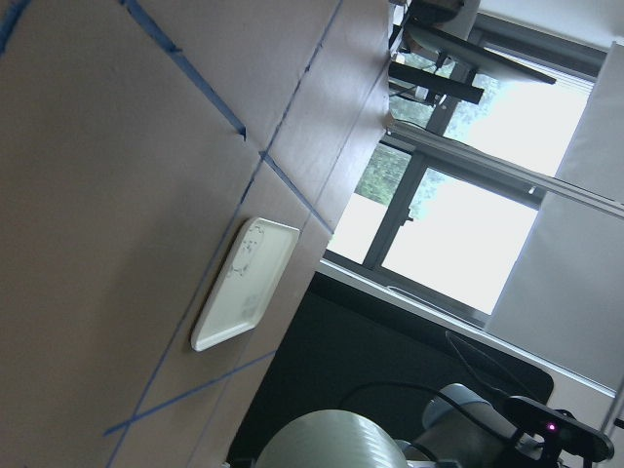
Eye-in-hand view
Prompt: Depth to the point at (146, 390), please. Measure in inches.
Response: 21.9 inches.

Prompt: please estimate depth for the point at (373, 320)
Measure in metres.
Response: I'd say 2.108 metres.

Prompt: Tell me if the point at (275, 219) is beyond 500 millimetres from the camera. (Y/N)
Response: Y

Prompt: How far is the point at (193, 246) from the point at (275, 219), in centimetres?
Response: 23.1 centimetres

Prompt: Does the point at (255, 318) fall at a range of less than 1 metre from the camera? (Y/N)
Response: Y

